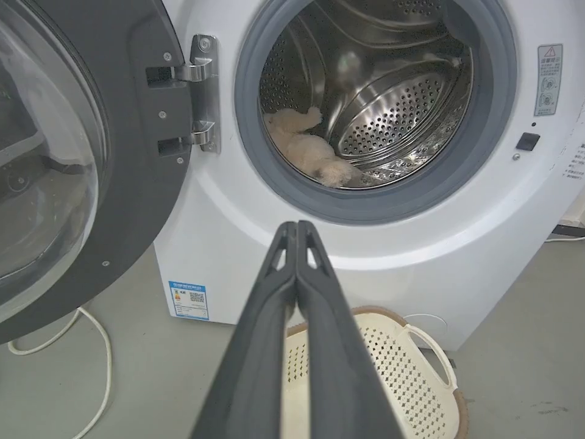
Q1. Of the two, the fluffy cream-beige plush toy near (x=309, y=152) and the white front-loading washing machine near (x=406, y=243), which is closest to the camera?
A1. The nearer one is the white front-loading washing machine.

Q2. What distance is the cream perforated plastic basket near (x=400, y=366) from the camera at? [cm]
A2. I'd estimate 55.9 cm.

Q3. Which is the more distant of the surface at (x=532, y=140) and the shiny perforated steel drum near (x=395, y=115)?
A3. The shiny perforated steel drum near (x=395, y=115).

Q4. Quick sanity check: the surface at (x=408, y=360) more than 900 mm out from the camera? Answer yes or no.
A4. No

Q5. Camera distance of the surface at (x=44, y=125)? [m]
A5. The depth is 0.248 m.

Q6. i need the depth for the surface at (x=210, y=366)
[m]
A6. I'd estimate 0.600 m.

